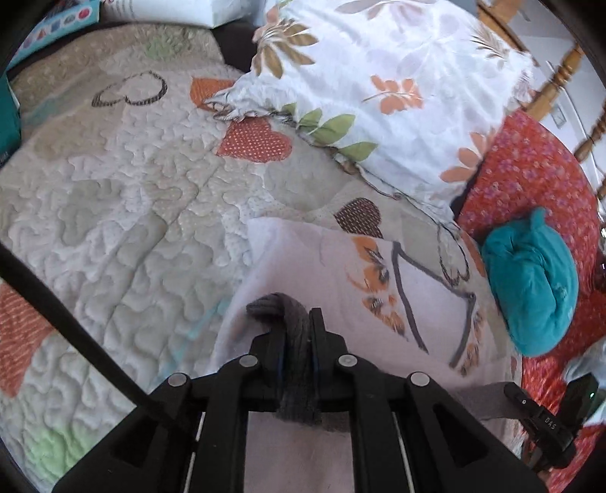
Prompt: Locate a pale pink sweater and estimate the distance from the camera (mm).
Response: (303, 258), 188 mm

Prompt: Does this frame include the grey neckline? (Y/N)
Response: Y

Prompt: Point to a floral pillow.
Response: (398, 76)

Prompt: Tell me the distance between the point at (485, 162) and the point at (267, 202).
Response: 435 mm

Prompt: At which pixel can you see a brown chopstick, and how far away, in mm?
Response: not in frame

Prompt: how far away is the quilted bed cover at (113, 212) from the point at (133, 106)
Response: 161 mm

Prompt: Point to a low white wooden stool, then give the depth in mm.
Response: not found

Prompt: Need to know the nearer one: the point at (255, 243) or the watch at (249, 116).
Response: watch not found

